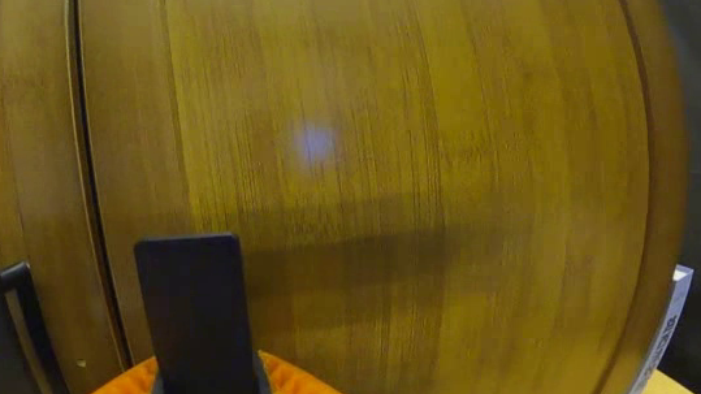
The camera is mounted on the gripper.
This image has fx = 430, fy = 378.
(1) is pixel (291, 308) closer than 10 in to the camera
Solution: Yes.
(2) Camera distance of pixel (299, 120)?
Solution: Approx. 6.2 in.
(3) Say which is more distant from the camera: pixel (376, 233) or pixel (191, 100).
Solution: Pixel (376, 233).
